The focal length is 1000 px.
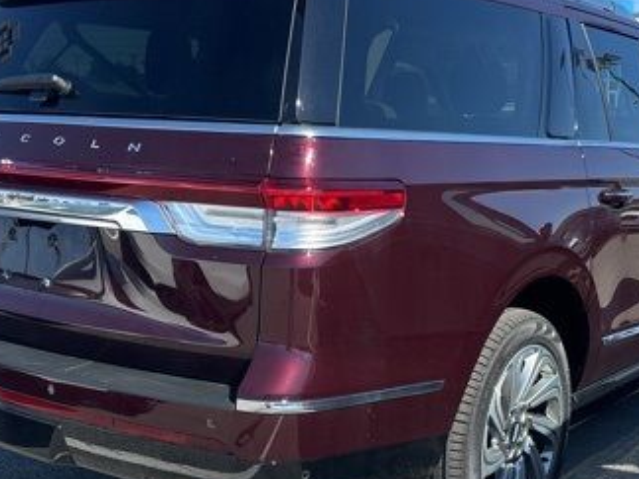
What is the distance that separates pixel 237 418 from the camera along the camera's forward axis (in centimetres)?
258

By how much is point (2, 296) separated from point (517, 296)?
5.60ft

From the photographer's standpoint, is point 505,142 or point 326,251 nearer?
point 326,251

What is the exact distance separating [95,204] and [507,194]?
132 cm

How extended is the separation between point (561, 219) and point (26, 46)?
1931mm

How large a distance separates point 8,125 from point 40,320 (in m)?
0.63

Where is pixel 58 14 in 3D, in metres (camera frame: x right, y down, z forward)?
(-0.86, -0.74, 3.36)

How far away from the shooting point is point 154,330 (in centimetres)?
277

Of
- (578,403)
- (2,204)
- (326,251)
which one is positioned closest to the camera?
(326,251)

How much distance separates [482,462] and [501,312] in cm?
51

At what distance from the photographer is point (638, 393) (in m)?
5.73

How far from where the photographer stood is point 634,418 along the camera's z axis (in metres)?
5.21

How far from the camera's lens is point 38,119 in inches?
122

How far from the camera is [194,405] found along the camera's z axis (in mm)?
2619

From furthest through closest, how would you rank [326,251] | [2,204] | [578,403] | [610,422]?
[610,422]
[578,403]
[2,204]
[326,251]

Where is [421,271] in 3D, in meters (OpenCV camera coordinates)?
(0.29, 0.09, 2.89)

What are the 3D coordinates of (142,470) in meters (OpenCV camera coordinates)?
(-0.49, 0.64, 2.76)

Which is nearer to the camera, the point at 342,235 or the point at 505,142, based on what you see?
the point at 342,235

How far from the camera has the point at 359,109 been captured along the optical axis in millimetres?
2859

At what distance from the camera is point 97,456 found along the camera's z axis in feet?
9.28

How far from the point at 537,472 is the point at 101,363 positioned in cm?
173

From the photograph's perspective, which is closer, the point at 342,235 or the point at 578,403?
the point at 342,235
